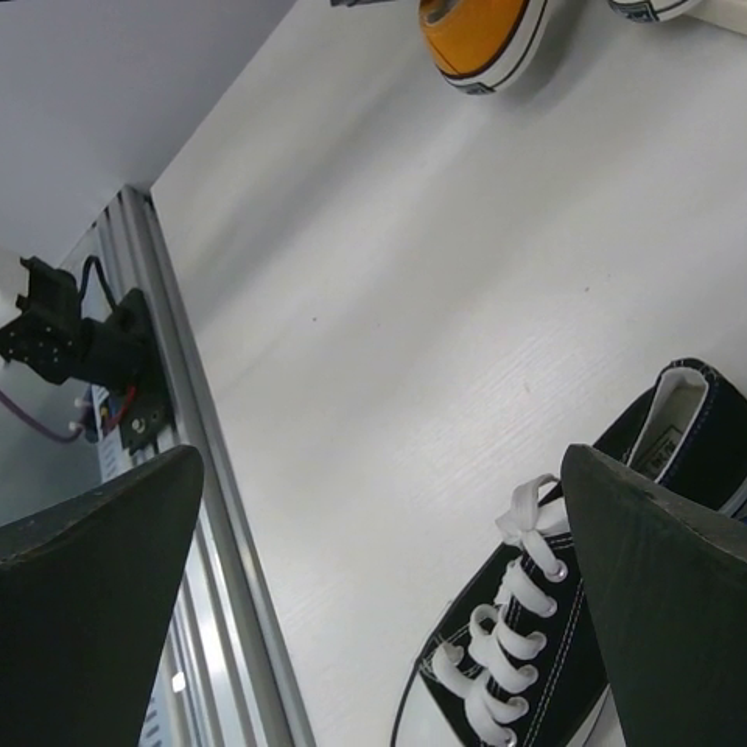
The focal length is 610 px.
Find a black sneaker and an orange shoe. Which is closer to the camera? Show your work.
Black sneaker: pixel (508, 673), depth ≈ 24.9 cm
Orange shoe: pixel (483, 42), depth ≈ 36.5 cm
Compare the depths: 24.9 < 36.5
Closer to the camera: black sneaker
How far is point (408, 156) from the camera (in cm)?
48.4
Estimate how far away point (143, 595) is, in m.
0.114
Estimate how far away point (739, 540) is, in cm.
8.8
